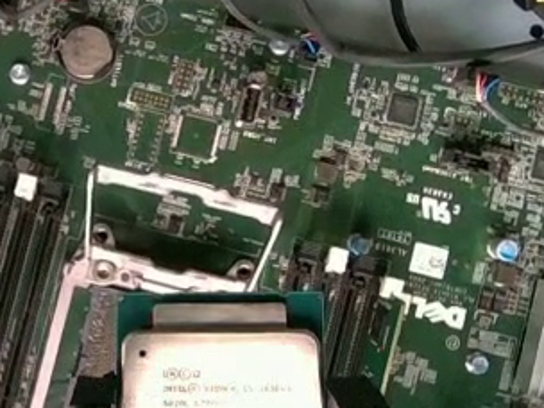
Say whether point [308, 92] is located less than 0.36 m from the camera that shot this. Answer yes or no. Answer: yes
How far away does point [380, 331] sit from the point where this was shot? (in m) Answer: ~0.276 m
which is nearer, point [269, 319] or point [72, 281] Answer: point [269, 319]
Is point [38, 233] out past 0.2 m from the camera? Answer yes or no. Answer: yes
How far away does point [453, 267] sit from the point where this was shot? (in m) Answer: ~0.282 m
What is the Euclidean distance between point [453, 267] and point [269, 319]? (in m) Answer: ~0.142 m
Give me the range from the camera to point [126, 249]. (in m) Answer: ~0.268 m
